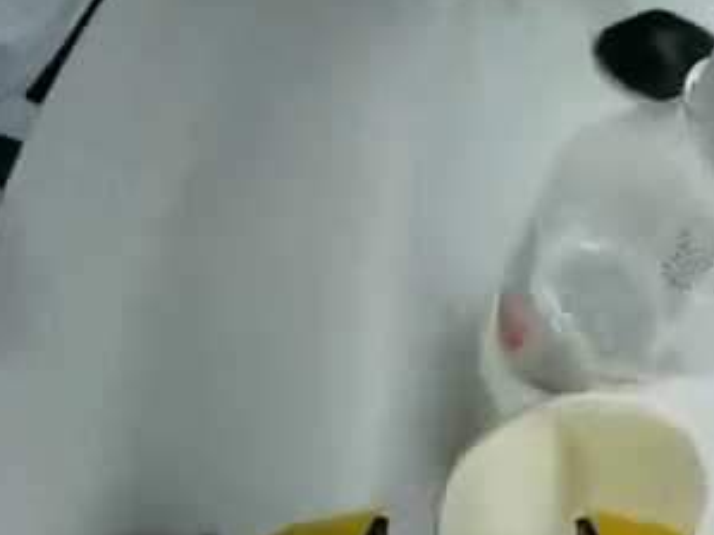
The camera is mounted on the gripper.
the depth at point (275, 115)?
0.259m.
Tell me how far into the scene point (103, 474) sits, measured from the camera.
0.200m.
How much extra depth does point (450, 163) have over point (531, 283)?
0.134m.
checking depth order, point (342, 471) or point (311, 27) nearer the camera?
Point (342, 471).
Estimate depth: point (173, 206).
0.245m.
